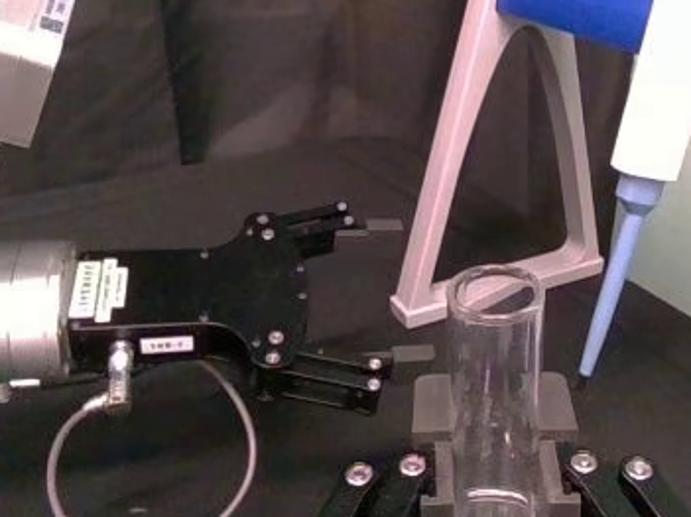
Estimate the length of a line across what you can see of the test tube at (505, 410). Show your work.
Actual span ~ 1.5 cm
Edge pixels: (454, 411), (537, 410)
Apparent span = sqrt((537 - 454)**2 + (411 - 410)**2) = 83 px
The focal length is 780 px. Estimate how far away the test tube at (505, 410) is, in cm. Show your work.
Depth = focal length * actual span / apparent span = 780 * 1.5 / 83 = 14.1 cm
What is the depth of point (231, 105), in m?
0.774
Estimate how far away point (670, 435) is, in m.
0.416
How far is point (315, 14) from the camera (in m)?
0.784
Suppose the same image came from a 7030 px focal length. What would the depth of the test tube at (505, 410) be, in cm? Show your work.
Depth = focal length * actual span / apparent span = 7030 * 1.5 / 83 = 127.0 cm
